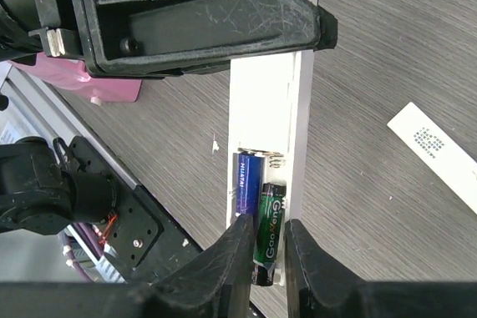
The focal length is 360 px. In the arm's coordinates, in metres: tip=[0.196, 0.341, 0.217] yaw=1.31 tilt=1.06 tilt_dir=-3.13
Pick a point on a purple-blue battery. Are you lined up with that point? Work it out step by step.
Purple-blue battery: at (249, 184)
Spot straight below the gripper: (267, 224)
Offset right in the image: about -0.008 m
Offset up in the image: about 0.017 m
Image right, in the arm's axes = (cos(yaw), sin(yaw)) = (cos(1.31), sin(1.31)) = (0.258, 0.966)
Image up, in the arm's axes = (-sin(yaw), cos(yaw)) = (-0.966, 0.258)
Move = offset right * image right + offset up * image up = -0.008 * (0.258, 0.966) + 0.017 * (-0.966, 0.258) = (-0.018, -0.003) m
Goal = tip + move = (0.196, 0.341) + (-0.018, -0.003) = (0.178, 0.338) m
Length of the move = sqrt((-0.018)^2 + (-0.003)^2) = 0.018 m
Lined up (within 0.02 m)? 0.018 < 0.02, so yes
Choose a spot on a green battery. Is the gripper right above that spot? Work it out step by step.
Green battery: at (271, 203)
Spot straight below the gripper: (267, 224)
Offset right in the image: about 0.002 m
Offset up in the image: about 0.009 m
Image right, in the arm's axes = (cos(yaw), sin(yaw)) = (cos(1.31), sin(1.31)) = (0.258, 0.966)
Image up, in the arm's axes = (-sin(yaw), cos(yaw)) = (-0.966, 0.258)
Move = offset right * image right + offset up * image up = 0.002 * (0.258, 0.966) + 0.009 * (-0.966, 0.258) = (-0.008, 0.004) m
Goal = tip + move = (0.196, 0.341) + (-0.008, 0.004) = (0.188, 0.345) m
Length of the move = sqrt((-0.008)^2 + 0.004^2) = 0.009 m
Lined up (within 0.02 m)? 0.009 < 0.02, so yes
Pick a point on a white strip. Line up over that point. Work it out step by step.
White strip: at (470, 179)
Spot straight below the gripper: (267, 224)
Offset right in the image: about 0.085 m
Offset up in the image: about 0.037 m
Image right, in the arm's axes = (cos(yaw), sin(yaw)) = (cos(1.31), sin(1.31)) = (0.258, 0.966)
Image up, in the arm's axes = (-sin(yaw), cos(yaw)) = (-0.966, 0.258)
Move = offset right * image right + offset up * image up = 0.085 * (0.258, 0.966) + 0.037 * (-0.966, 0.258) = (-0.014, 0.092) m
Goal = tip + move = (0.196, 0.341) + (-0.014, 0.092) = (0.182, 0.433) m
Length of the move = sqrt((-0.014)^2 + 0.092^2) = 0.093 m
Lined up before moving (within 0.02 m)? 0.093 >= 0.02, so no
